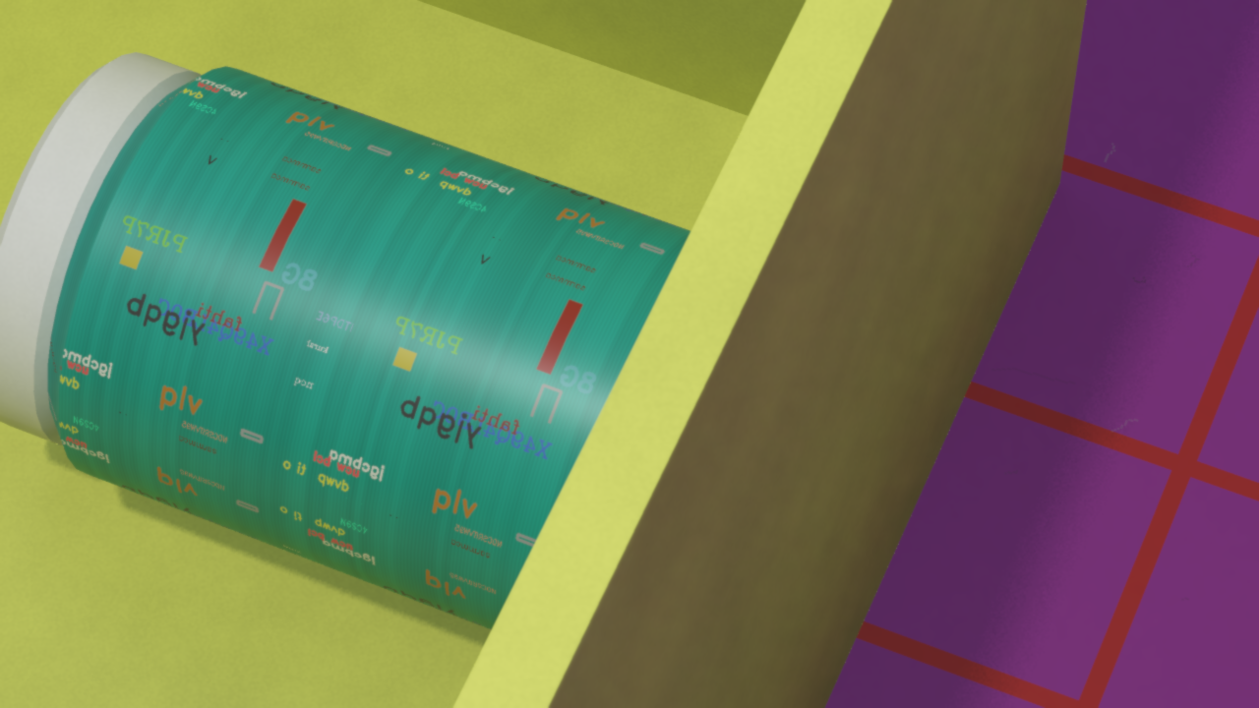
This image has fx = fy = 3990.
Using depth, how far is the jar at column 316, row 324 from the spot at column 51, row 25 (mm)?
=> 158
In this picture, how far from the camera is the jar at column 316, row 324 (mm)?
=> 711
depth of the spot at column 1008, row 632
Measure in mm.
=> 768
